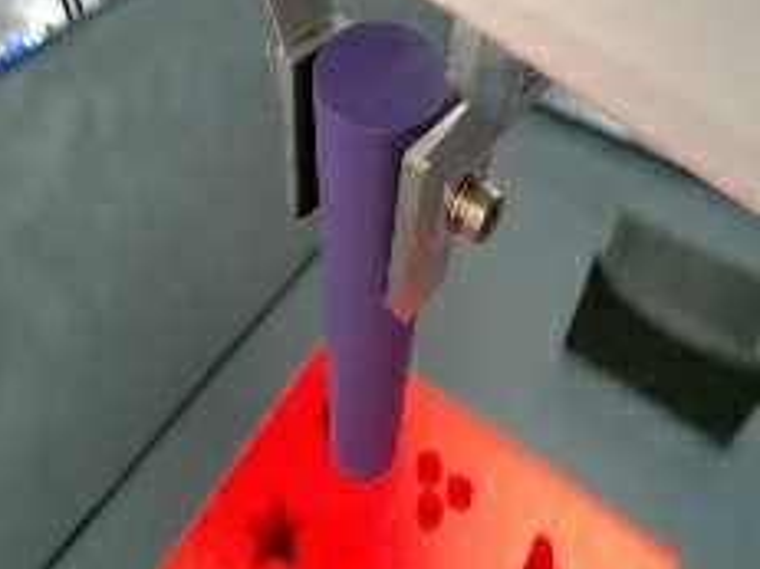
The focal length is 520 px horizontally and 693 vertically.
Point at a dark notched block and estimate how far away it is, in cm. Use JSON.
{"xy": [646, 314], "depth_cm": 34.9}
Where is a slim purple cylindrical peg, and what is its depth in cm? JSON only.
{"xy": [376, 87], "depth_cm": 12.5}
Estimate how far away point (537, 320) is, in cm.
42.5
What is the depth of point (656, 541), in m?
0.331
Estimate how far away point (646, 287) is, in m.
0.425
